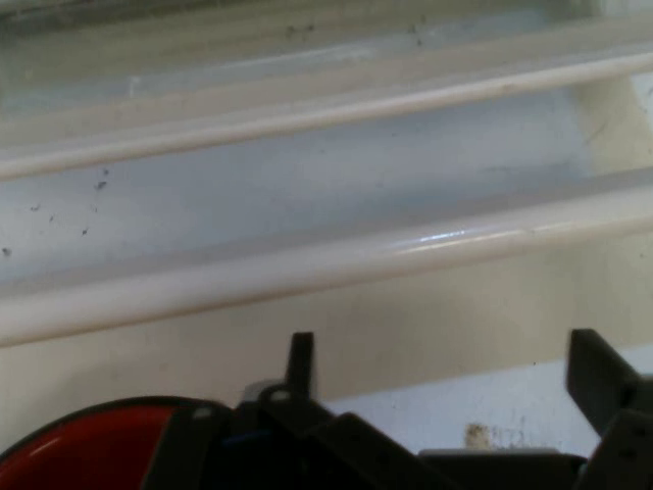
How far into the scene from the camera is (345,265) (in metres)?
0.185

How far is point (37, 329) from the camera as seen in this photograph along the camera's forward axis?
7.16 inches

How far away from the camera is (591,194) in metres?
0.191

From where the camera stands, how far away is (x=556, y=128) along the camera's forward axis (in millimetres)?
353

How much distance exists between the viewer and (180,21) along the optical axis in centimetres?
39.5

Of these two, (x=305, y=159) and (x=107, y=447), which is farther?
(x=305, y=159)

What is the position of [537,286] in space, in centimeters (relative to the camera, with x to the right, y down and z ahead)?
(10.6, 2.1, 31.2)

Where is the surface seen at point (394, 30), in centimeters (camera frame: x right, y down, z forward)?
(4.2, -13.4, 38.7)

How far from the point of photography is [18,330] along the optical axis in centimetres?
18.1

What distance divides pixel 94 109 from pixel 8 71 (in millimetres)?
261

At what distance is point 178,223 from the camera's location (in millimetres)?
338

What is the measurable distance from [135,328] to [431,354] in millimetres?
148

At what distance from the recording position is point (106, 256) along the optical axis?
33.1cm

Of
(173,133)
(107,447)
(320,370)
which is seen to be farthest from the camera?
(320,370)

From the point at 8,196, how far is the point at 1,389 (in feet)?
0.366

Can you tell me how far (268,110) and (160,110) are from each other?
0.032 metres

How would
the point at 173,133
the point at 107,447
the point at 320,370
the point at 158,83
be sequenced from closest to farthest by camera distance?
the point at 173,133
the point at 107,447
the point at 320,370
the point at 158,83

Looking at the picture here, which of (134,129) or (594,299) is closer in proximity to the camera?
(134,129)

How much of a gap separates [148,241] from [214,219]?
0.121ft

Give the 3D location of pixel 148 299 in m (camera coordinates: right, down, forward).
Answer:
(-0.053, 0.016, 0.183)

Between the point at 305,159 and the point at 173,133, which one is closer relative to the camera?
the point at 173,133

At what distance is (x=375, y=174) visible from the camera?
345 millimetres

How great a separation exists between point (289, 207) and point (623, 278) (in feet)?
0.575
